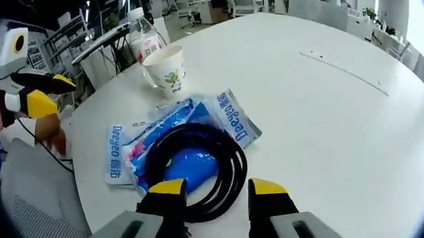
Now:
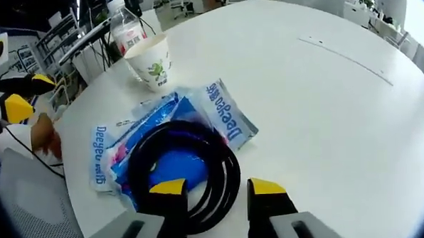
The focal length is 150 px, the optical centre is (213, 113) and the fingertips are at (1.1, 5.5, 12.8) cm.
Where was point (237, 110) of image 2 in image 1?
[245, 116]
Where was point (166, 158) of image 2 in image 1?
[181, 155]
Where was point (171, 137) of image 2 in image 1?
[187, 137]
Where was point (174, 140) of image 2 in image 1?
[189, 139]
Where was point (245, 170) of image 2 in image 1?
[250, 167]
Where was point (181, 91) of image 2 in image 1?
[195, 97]
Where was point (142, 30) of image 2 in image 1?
[158, 40]
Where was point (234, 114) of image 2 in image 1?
[241, 119]
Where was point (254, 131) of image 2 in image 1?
[258, 133]
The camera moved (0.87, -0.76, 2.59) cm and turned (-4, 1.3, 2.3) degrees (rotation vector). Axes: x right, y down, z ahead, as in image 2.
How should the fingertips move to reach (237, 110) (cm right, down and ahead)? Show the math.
Same point in image 1: (245, 116)
Lens distortion: small
Corrected for the turn = (245, 116) rotated by (4, -1.3, -2.3) degrees = (241, 104)
Shift in y = 104 - 110 = -6 px, too small to triangulate
Depth: about 15.3 cm
Right of the camera = (x - centre x) * depth / focal length = (237 - 213) * 15.3 / 150 = 2.4 cm
Down from the camera = (y - centre y) * depth / focal length = (110 - 113) * 15.3 / 150 = -0.3 cm
Offset = (right, down, depth) - fingertips = (2.4, -0.3, 15.3) - (1.1, 5.5, 12.8) = (1.3, -5.8, 2.5) cm
If I closed now, would that point be between the fingertips? no
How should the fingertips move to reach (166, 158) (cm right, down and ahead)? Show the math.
Same point in image 1: (181, 155)
Lens distortion: too large to triangulate
Depth: about 13.7 cm
Right of the camera: about -4.5 cm
Down from the camera: about 4.4 cm
Offset = (right, down, depth) - fingertips = (-4.5, 4.4, 13.7) - (1.1, 5.5, 12.8) = (-5.6, -1.1, 0.9) cm
If I closed now, would that point be between the fingertips? no
